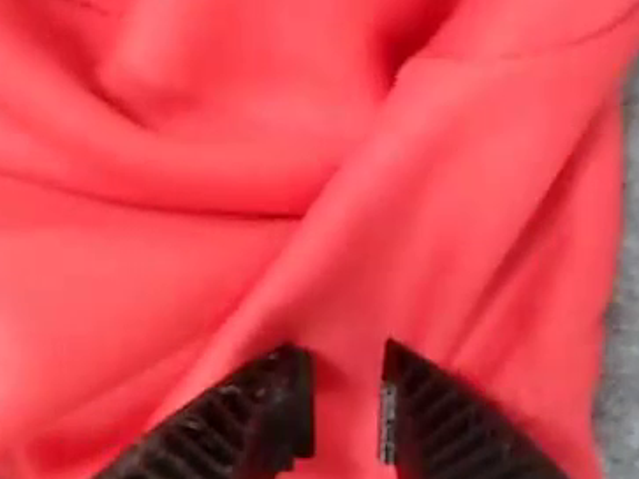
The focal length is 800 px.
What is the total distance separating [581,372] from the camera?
0.127 metres

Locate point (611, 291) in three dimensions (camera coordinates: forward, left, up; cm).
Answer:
(12.5, -4.7, -0.8)

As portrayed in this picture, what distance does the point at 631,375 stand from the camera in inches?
5.07

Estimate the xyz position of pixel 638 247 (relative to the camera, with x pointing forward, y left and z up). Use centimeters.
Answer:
(12.5, -5.1, -0.1)

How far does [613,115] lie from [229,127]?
0.204 feet

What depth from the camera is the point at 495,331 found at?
0.430 ft

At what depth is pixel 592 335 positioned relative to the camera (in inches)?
4.96

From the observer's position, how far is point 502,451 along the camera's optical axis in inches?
4.07

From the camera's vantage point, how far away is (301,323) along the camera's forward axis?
136mm

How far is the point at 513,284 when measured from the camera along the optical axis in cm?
13.0

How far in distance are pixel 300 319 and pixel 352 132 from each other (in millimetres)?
33

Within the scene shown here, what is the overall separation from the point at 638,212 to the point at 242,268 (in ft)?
0.217

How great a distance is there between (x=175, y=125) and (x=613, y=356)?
0.082 meters

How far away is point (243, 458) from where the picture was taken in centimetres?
10.5

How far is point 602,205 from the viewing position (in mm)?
122

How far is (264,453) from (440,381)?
2.8 centimetres

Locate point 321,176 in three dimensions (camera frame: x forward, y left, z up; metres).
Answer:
(0.136, 0.000, 0.011)
